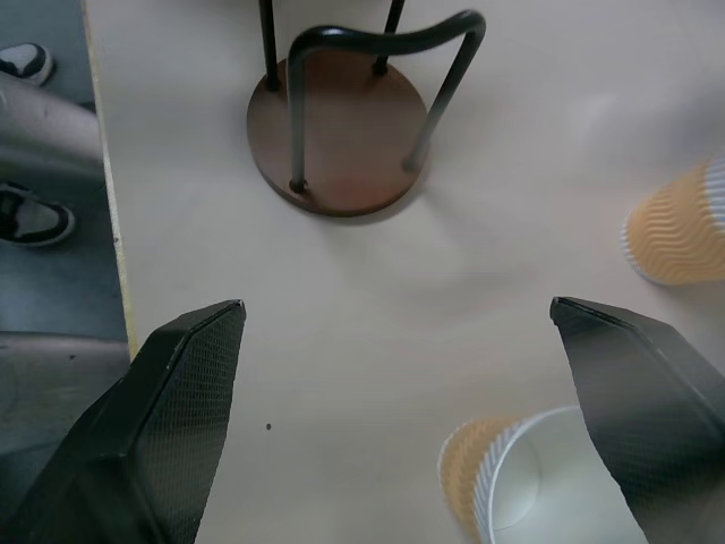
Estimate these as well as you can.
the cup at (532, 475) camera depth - 22.7 cm.
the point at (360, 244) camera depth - 24.8 cm.
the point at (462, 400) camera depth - 23.5 cm.
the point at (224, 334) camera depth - 9.0 cm.
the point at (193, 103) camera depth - 25.3 cm.
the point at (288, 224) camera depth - 24.5 cm.
